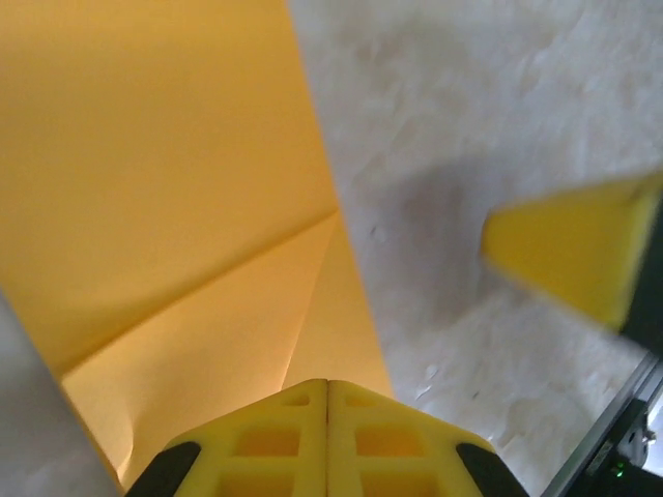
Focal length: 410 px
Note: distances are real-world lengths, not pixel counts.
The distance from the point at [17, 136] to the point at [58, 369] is 5.5 cm.
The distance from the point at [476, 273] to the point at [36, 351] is 18.0 cm.
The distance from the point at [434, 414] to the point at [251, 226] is 13.2 cm.
